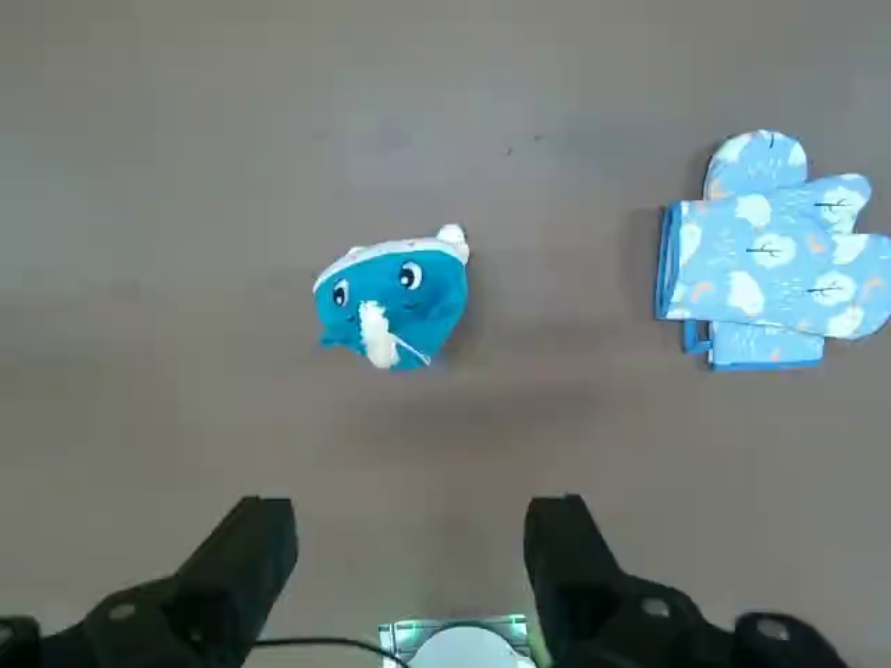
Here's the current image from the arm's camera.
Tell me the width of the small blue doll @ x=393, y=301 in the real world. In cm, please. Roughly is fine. roughly 13 centimetres
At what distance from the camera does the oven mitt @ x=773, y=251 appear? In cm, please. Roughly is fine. That's 57 centimetres.
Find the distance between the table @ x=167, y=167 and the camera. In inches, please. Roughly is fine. Approximately 23 inches.
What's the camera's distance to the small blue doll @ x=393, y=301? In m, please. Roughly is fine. 0.44 metres, roughly.
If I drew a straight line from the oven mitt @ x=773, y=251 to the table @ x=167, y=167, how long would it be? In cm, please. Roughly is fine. I'd say 66 centimetres.
